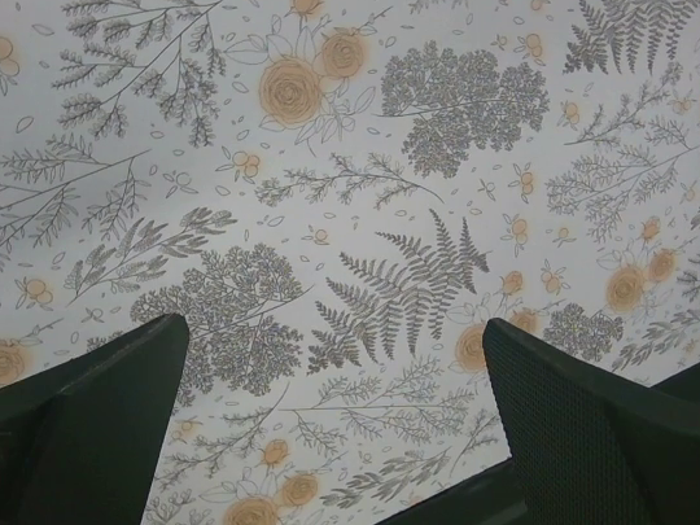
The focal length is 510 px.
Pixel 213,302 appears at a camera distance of 32.7 centimeters.
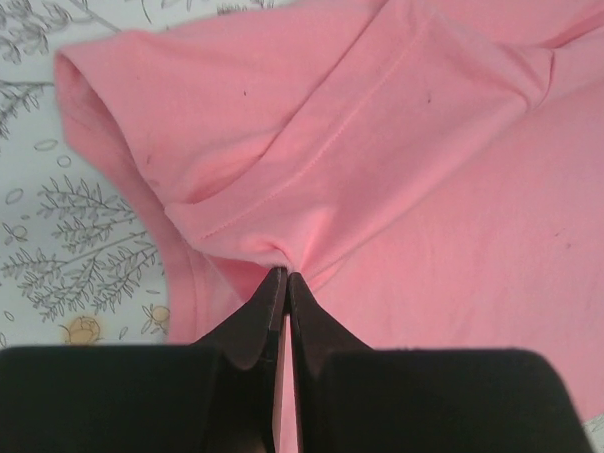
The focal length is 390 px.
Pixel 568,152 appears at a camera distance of 24.6 centimeters.
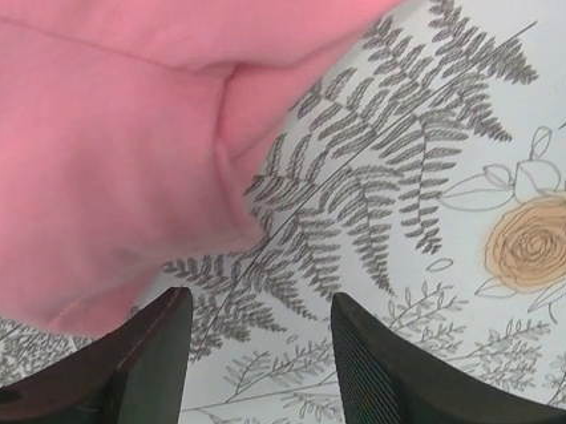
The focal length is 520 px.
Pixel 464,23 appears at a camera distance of 15.1 centimeters.
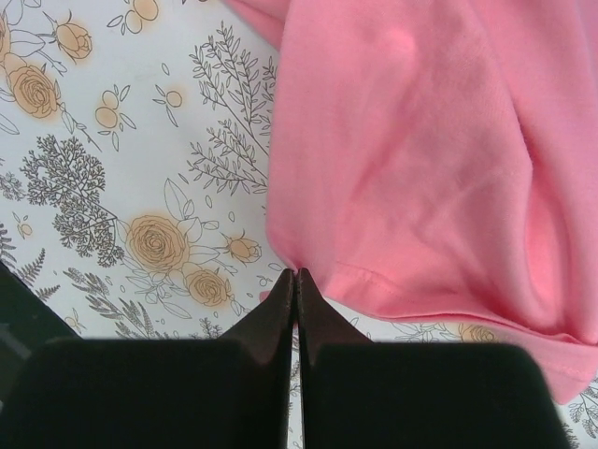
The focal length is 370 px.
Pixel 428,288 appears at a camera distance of 20.0 centimeters.
